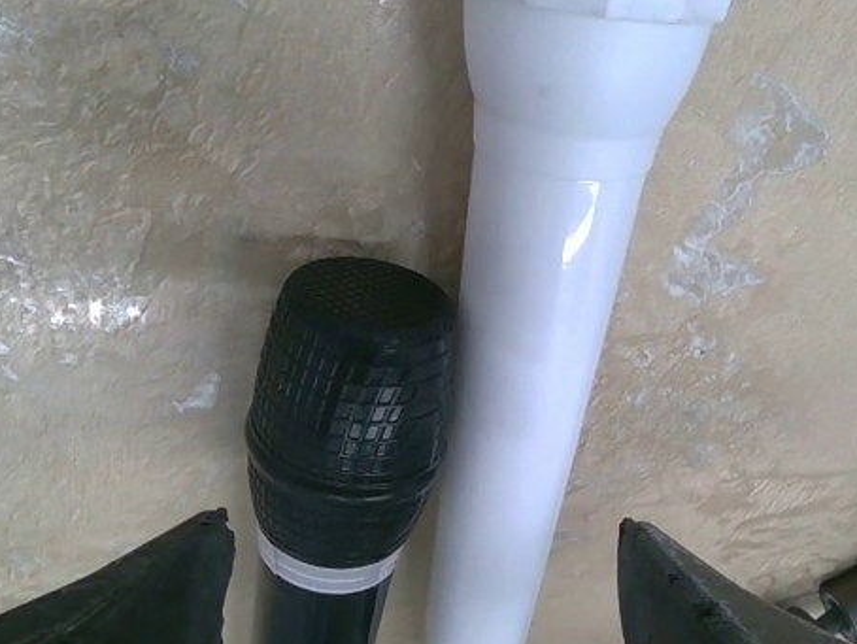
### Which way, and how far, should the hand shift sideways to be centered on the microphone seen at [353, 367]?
left: 0.014 meters

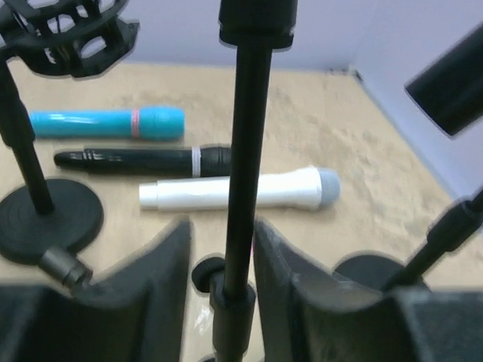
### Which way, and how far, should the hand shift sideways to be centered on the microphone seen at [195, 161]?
left: 0.031 meters

